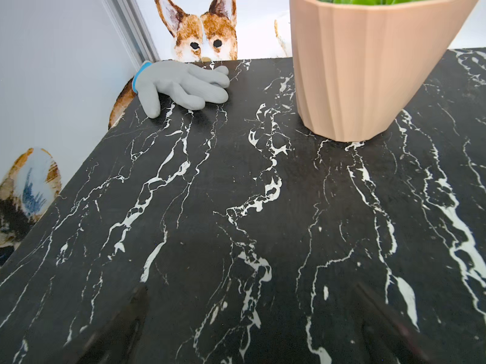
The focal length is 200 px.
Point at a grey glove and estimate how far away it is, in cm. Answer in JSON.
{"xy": [193, 85], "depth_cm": 29.2}
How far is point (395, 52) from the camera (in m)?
0.138
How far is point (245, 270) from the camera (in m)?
0.160
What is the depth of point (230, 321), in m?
0.142
